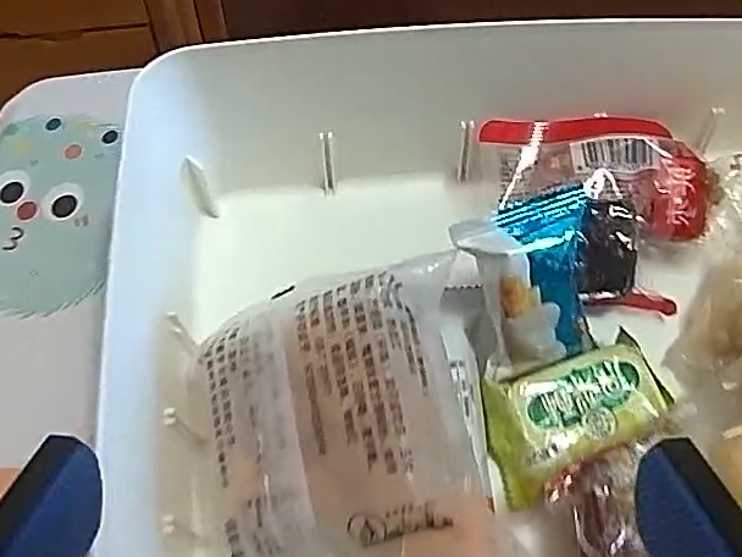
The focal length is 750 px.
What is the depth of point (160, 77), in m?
0.261
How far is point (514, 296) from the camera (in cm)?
25.4
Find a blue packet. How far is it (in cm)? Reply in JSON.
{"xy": [530, 242], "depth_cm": 25.1}
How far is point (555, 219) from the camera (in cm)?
25.3
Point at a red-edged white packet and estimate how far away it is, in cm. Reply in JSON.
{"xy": [530, 154], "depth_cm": 30.3}
